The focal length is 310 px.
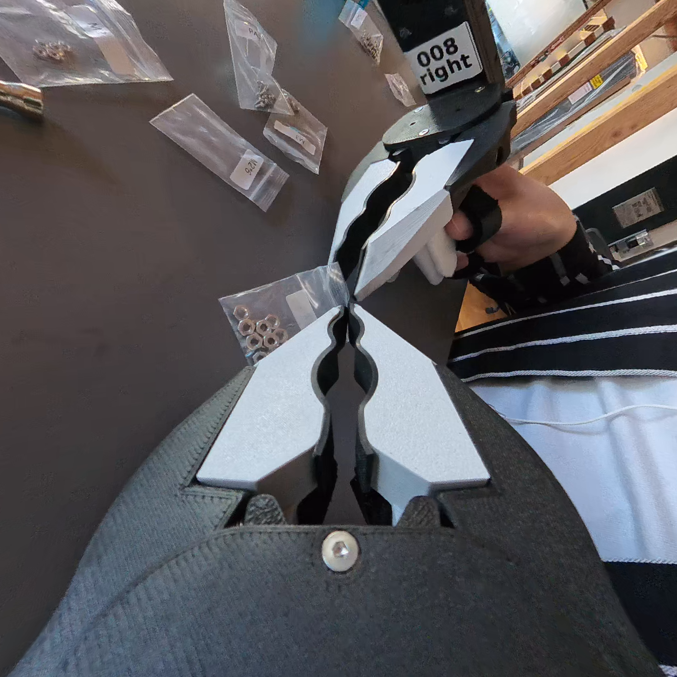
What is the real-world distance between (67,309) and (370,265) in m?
0.11

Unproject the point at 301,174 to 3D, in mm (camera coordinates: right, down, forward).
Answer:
(-23, -107, 201)

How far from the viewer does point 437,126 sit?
0.18 m

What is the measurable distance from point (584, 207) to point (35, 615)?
18.302 feet

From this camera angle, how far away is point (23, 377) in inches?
3.68

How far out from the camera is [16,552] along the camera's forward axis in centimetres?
8.3

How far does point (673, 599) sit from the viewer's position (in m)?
0.11

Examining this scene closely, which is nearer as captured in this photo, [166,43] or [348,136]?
[166,43]

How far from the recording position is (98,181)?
0.404 feet

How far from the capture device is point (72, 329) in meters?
0.10

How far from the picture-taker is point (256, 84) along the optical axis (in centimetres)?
19.5

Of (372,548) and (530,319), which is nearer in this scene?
(372,548)

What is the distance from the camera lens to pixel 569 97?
14.474 feet

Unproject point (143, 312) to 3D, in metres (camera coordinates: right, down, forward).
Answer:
(-0.072, -0.010, 0.118)

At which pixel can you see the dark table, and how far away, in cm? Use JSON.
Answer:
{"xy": [81, 326], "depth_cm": 10.5}

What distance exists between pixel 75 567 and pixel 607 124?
2.82 meters

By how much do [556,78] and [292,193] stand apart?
6902 mm

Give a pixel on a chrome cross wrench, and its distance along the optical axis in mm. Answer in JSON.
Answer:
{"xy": [9, 95], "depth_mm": 107}

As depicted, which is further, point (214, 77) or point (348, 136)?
point (348, 136)
